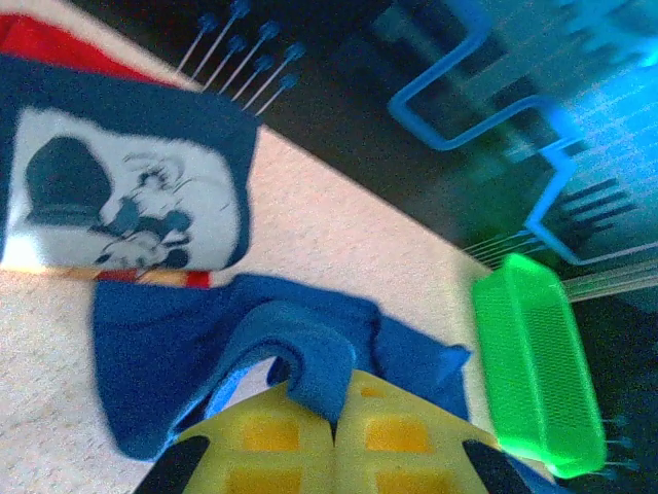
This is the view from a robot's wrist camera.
Work out how far pixel 86,250 is from the camera's viewpoint.
roughly 313 millimetres

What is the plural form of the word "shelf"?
The plural form of "shelf" is "shelves".

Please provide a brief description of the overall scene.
A yellow gripper is holding a piece of blue fabric above a pale surface. A folded navy item with a cartoon print and some red fabric lie to the left, while a bright green container with perforated sides is on the right. A dark area with blue-lit shapes fills the upper right.

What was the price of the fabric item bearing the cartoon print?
The price cannot be determined from the photo.

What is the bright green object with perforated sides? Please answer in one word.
Basket

